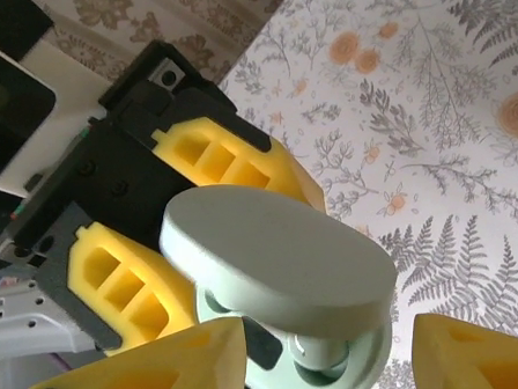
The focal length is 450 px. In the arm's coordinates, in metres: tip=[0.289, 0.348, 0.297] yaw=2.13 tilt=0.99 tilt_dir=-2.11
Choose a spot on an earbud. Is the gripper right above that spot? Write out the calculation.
Earbud: pixel (316, 354)
Spot straight below the gripper: (329, 336)
Offset right in the image ≈ -0.009 m
Offset up in the image ≈ -0.004 m
Image right, in the arm's axes = (cos(yaw), sin(yaw)) = (cos(2.13), sin(2.13)) = (-0.531, 0.848)
Image up, in the arm's axes = (-sin(yaw), cos(yaw)) = (-0.848, -0.531)
Move = offset right × image right + offset up × image up = -0.009 × (-0.531, 0.848) + (-0.004) × (-0.848, -0.531) = (0.008, -0.006) m
Goal = tip + move = (0.289, 0.348) + (0.008, -0.006) = (0.297, 0.342) m
Distance to move = √(0.008² + (-0.006)²) = 0.010 m
Lined up (within 0.02 m)? 0.010 < 0.02, so yes
